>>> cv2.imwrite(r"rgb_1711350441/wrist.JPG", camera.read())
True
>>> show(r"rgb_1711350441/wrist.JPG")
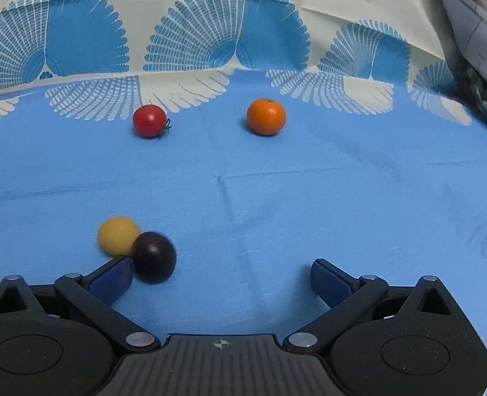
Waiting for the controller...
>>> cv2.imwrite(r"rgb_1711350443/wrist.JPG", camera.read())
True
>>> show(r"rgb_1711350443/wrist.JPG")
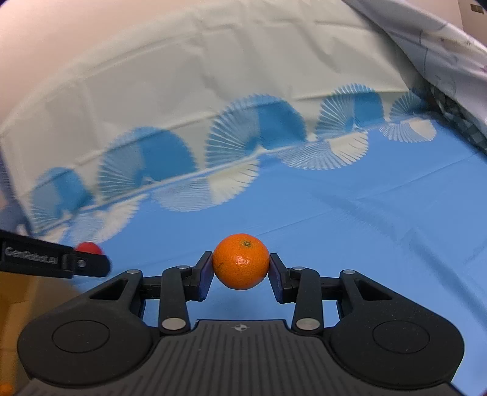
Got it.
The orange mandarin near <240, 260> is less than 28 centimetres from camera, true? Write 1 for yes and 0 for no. 1
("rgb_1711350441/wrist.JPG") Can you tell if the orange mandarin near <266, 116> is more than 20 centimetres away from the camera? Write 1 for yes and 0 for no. 1
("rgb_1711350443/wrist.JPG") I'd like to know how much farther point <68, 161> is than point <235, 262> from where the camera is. 35.6 centimetres
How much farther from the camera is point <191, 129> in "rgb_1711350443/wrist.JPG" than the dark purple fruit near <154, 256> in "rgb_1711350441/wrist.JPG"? 39.1 centimetres
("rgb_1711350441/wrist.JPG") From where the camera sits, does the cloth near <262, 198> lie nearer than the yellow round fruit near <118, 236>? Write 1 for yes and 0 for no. 0
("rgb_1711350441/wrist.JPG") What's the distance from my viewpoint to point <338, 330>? 6.3 centimetres
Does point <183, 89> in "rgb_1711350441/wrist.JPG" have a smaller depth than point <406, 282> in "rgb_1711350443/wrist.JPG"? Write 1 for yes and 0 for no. 0
